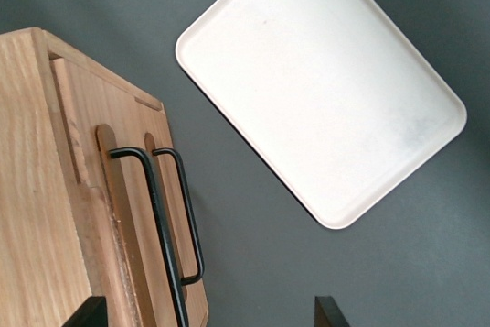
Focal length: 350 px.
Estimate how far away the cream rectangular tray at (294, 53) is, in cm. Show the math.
Actual size: about 26.9 cm
Edges: (250, 143), (389, 20)
Size in the image = sqrt((389 - 250)^2 + (143 - 20)^2) = 186 px
Depth = focal length * actual size / size in the image = 350 * 26.9 / 186 = 50.6 cm
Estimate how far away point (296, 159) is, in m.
0.535
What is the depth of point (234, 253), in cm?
55.6
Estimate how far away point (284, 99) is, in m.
0.530
